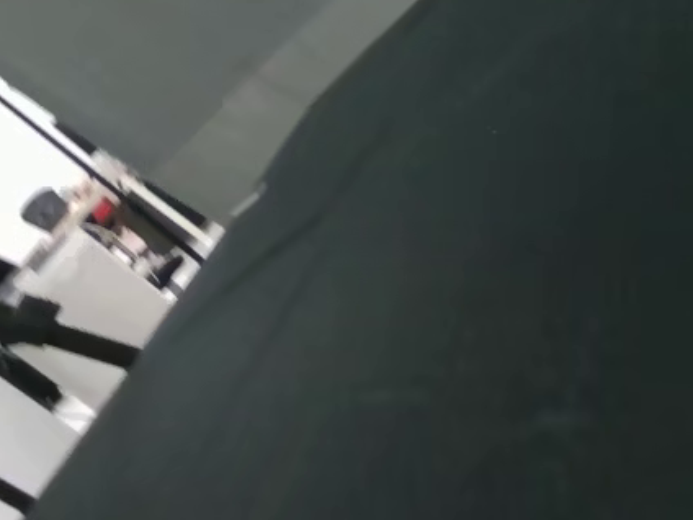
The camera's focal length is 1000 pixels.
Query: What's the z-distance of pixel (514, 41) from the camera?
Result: roughly 47.8 cm
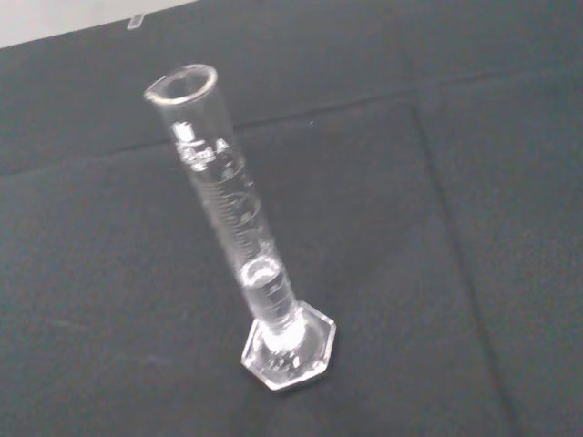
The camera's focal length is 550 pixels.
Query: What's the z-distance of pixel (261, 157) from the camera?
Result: roughly 51.1 cm
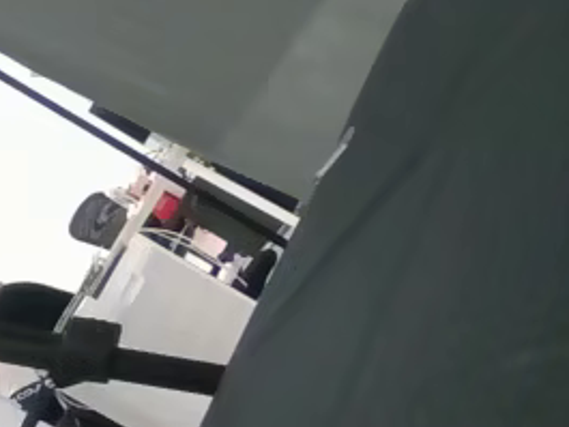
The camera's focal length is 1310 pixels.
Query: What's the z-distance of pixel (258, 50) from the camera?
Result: roughly 200.2 cm
